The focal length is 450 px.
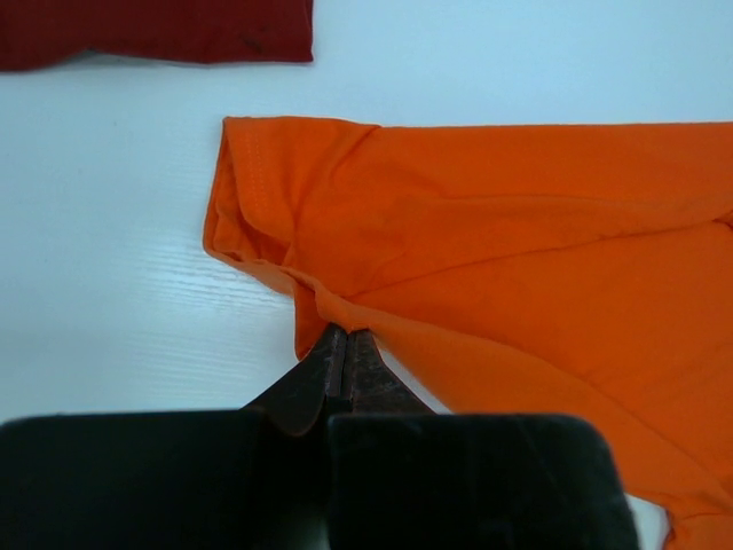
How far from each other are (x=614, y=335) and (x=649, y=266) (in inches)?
2.46

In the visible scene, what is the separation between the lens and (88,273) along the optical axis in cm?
29.7

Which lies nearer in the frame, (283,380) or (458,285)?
(283,380)

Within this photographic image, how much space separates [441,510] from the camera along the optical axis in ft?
0.099

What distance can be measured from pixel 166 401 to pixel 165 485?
0.301 m

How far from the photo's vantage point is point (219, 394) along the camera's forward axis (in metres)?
0.304

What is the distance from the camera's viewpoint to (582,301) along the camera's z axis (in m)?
0.345

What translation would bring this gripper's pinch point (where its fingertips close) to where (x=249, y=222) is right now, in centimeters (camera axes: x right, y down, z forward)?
(-7.5, -5.6, 15.2)

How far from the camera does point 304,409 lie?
0.077m

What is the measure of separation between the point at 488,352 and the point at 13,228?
0.330 meters

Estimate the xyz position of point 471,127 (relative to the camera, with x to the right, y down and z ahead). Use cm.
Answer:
(7.7, -11.6, 33.9)

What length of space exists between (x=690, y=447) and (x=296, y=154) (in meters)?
0.376

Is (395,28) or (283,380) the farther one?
(395,28)

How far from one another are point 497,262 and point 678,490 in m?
0.215

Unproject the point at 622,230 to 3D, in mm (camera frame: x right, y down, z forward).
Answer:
(196, -39, 345)

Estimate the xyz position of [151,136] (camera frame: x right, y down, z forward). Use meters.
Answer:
(-0.151, -0.100, 0.309)

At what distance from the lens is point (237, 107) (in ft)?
1.044

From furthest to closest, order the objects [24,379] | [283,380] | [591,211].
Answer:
1. [591,211]
2. [24,379]
3. [283,380]

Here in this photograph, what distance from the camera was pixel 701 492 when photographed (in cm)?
33.1

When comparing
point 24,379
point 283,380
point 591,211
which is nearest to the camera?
point 283,380

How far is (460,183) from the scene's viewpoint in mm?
331

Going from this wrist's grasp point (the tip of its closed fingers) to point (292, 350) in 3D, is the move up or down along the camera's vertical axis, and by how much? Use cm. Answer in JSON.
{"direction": "down", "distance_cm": 3.2}

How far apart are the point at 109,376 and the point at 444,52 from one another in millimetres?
336

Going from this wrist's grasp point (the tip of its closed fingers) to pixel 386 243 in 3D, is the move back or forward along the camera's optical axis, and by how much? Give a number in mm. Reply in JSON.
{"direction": "forward", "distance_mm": 171}

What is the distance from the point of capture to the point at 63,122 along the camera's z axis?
0.301 metres

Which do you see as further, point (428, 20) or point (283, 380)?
point (428, 20)

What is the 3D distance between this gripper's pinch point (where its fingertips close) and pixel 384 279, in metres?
0.173
